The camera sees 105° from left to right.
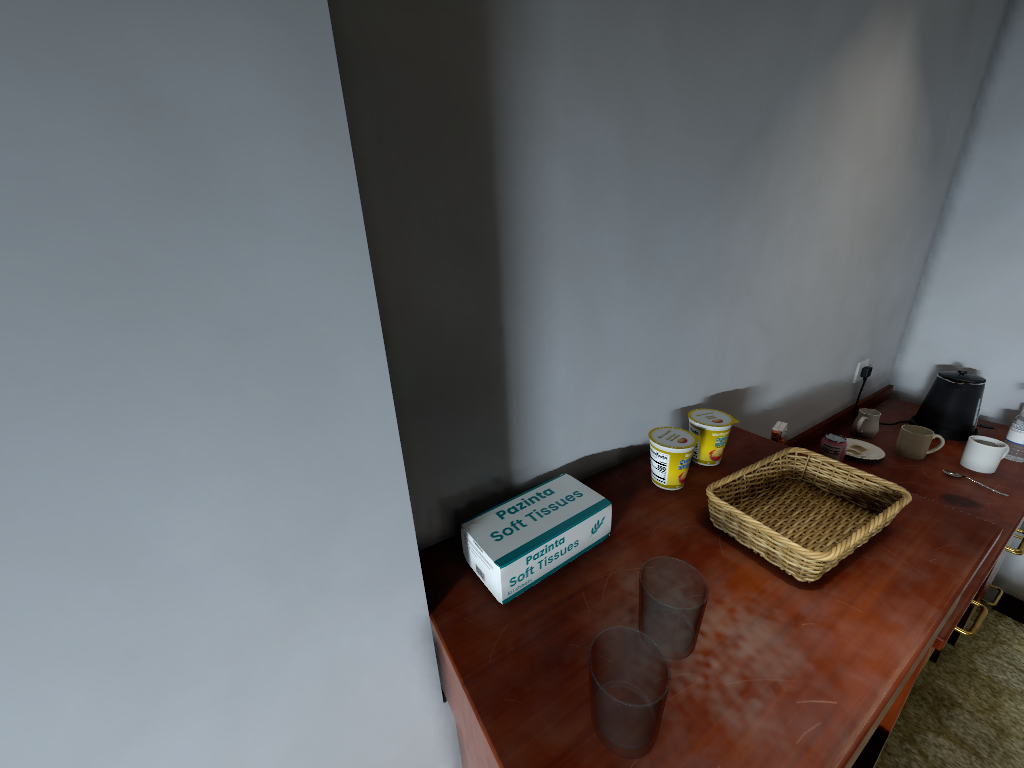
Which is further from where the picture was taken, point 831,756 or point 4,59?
point 831,756

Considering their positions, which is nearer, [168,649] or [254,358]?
[254,358]

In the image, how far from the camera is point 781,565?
59.5 centimetres

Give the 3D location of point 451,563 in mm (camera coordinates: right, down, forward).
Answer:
(-99, 295, 646)

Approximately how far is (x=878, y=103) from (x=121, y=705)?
186.0cm

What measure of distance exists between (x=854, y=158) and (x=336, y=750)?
1707mm

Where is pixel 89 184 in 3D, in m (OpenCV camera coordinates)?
(-0.299, -0.141, 0.278)

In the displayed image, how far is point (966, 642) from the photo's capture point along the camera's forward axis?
60.13 inches

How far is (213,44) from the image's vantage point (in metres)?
0.291

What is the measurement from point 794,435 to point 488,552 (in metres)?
1.322

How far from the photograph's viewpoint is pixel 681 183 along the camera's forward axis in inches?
29.92

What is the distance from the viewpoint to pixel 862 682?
1.484 feet

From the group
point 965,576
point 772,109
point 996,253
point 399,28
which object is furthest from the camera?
point 996,253

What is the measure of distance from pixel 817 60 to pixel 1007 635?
2.232 metres

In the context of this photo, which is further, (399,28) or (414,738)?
(414,738)

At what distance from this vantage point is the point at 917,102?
1.170 metres

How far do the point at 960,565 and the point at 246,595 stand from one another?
98.0cm

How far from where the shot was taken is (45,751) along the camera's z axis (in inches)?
14.23

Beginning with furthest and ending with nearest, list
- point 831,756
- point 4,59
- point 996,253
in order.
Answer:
point 996,253
point 831,756
point 4,59

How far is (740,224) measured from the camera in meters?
0.892

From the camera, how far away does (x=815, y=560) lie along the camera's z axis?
1.805ft

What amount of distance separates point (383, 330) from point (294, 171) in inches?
9.19

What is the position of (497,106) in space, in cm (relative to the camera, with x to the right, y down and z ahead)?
(-2.0, -38.0, 53.9)
